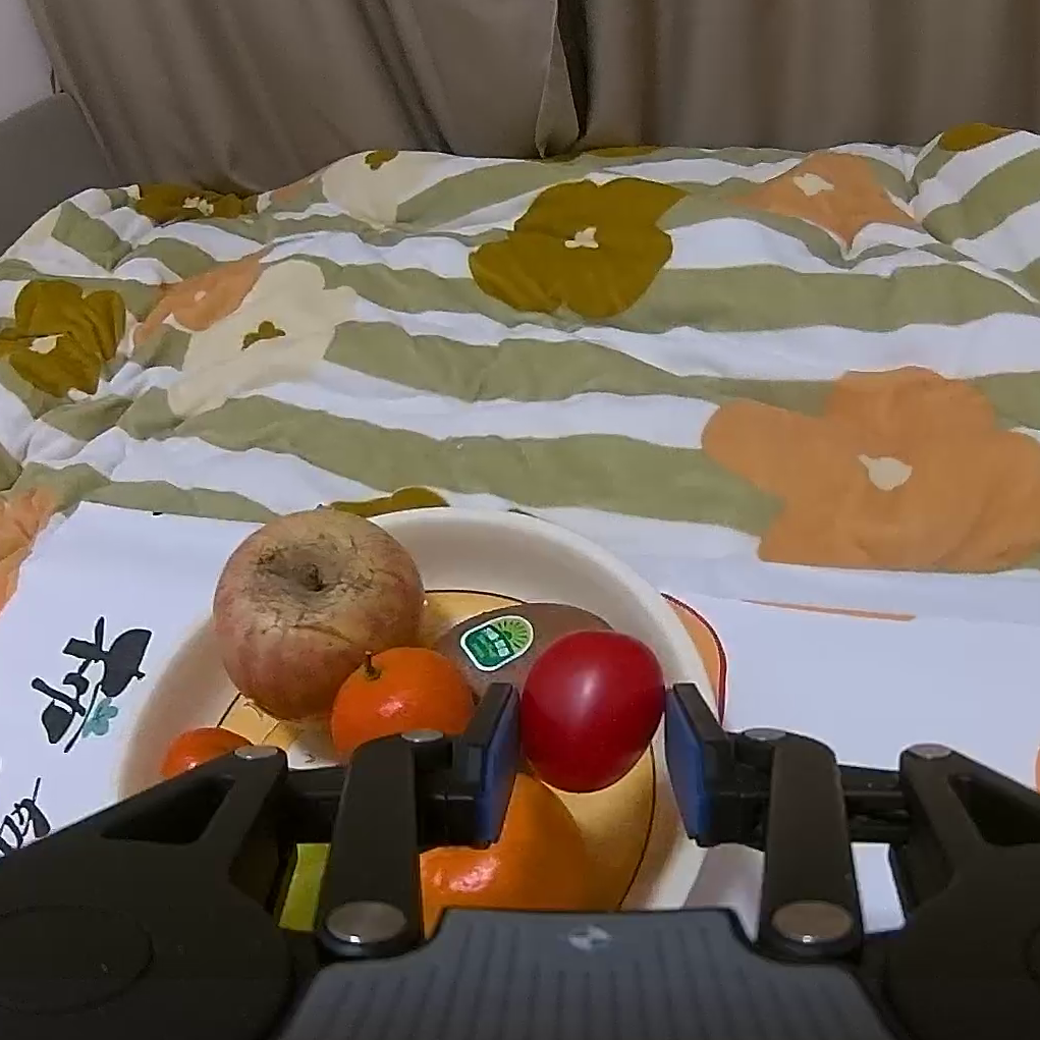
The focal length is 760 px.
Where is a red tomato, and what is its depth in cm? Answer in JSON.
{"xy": [593, 697], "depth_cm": 14.1}
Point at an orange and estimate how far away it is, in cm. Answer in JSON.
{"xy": [395, 693], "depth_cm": 18.6}
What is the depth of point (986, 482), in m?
0.512
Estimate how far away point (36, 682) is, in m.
0.291
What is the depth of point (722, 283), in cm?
69.8
